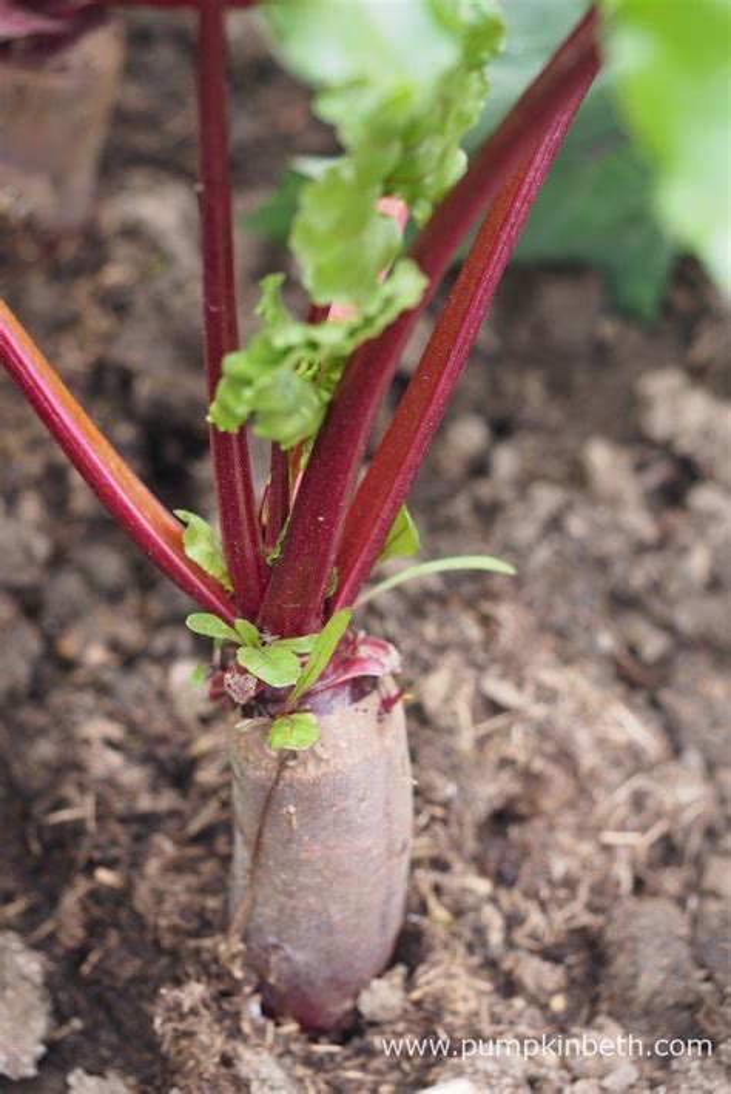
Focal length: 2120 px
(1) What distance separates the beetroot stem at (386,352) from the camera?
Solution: 44 cm.
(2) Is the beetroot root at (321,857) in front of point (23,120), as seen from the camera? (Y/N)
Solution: Y
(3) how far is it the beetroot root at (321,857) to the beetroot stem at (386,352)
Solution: It's about 15 cm.
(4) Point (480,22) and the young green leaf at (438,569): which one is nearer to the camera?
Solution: Point (480,22), I think.
